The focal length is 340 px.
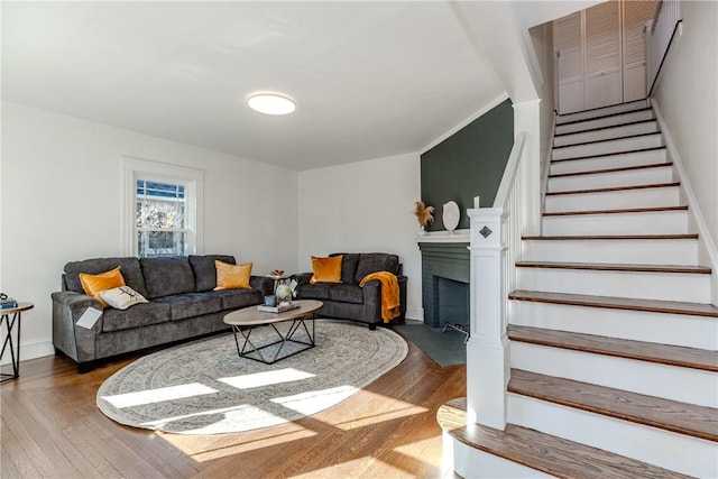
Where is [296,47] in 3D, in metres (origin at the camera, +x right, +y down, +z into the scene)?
(-0.43, -1.32, 2.32)

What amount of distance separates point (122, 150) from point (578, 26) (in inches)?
262

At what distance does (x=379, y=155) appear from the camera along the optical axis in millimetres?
5273

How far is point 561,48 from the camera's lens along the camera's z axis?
532cm

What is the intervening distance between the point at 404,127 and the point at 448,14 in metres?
1.99

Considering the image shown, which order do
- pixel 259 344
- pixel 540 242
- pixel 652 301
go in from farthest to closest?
pixel 259 344 > pixel 540 242 > pixel 652 301

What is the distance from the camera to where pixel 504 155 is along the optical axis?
10.2ft

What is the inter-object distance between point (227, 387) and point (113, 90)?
108 inches

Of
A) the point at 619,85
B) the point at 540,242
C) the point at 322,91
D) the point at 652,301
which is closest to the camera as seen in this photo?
the point at 652,301

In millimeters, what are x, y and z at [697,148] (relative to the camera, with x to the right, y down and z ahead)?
(2065, -555, 2057)

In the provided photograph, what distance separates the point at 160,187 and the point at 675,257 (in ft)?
17.2

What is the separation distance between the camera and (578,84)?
203 inches

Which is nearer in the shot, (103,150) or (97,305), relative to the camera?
(97,305)

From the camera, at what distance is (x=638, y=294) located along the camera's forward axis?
1.91m

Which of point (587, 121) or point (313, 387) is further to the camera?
point (587, 121)

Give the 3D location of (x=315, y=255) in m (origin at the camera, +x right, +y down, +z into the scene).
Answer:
(-0.79, 0.29, 6.16)

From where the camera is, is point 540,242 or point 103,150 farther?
point 103,150

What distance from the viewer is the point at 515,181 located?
7.59 feet

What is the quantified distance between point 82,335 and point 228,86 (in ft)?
8.22

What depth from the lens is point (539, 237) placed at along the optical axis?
2.46m

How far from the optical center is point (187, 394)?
2486 mm

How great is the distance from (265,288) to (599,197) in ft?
12.3

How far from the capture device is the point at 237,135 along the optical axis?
4238mm
